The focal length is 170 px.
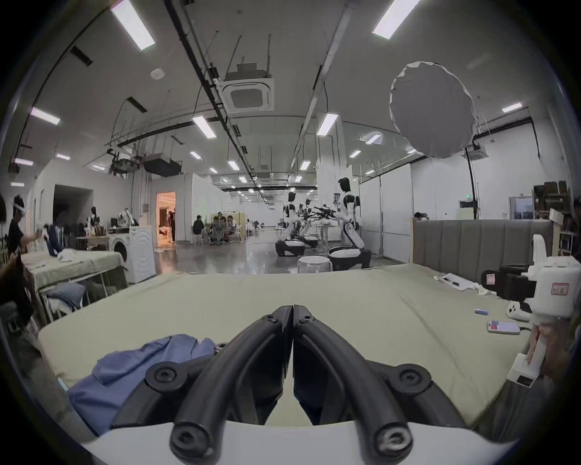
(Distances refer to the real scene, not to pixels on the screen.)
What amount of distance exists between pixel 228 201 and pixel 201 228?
1910mm

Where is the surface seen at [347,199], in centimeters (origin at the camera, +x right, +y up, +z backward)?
(89.7, 54.3, -259.0)

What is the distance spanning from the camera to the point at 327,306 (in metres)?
0.654

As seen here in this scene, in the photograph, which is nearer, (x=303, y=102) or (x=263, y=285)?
(x=263, y=285)

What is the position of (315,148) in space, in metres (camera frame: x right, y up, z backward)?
(1.064, 3.722, -6.879)

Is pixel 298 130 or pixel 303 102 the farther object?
pixel 298 130

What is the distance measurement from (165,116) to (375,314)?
276.47 inches

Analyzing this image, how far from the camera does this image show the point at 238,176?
7.682 meters

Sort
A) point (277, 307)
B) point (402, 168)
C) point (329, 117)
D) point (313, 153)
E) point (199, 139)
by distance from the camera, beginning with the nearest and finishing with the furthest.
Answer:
point (277, 307) < point (402, 168) < point (329, 117) < point (199, 139) < point (313, 153)

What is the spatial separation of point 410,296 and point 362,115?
7189mm

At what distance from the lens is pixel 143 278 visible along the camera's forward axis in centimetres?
195.6

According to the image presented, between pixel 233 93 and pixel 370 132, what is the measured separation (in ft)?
21.278

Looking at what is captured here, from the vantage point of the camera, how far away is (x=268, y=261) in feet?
12.767

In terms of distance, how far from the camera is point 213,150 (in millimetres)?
6615

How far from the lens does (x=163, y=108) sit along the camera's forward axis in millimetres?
3503

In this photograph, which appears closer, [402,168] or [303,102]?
[402,168]

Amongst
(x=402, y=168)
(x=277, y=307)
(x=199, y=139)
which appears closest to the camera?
(x=277, y=307)

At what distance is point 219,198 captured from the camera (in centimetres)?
735.4

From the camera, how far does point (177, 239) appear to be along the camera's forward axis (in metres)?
6.380

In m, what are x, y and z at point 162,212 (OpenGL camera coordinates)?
(-5.769, 0.933, -6.340)

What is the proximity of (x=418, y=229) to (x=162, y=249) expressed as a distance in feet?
23.515

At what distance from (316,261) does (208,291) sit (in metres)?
1.033

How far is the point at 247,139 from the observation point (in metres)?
6.879
